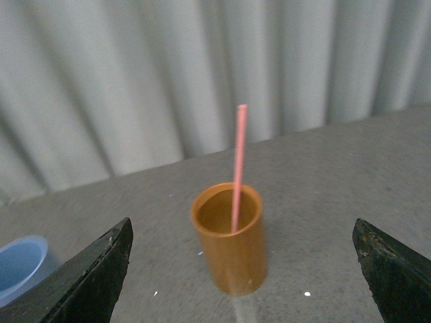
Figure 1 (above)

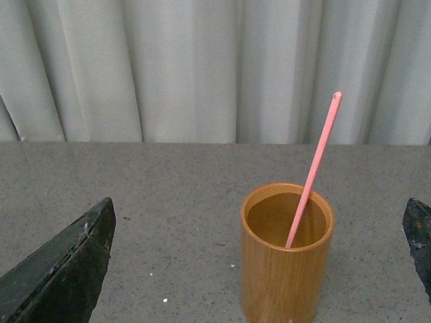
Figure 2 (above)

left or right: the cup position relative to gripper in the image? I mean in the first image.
left

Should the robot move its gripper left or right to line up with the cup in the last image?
right

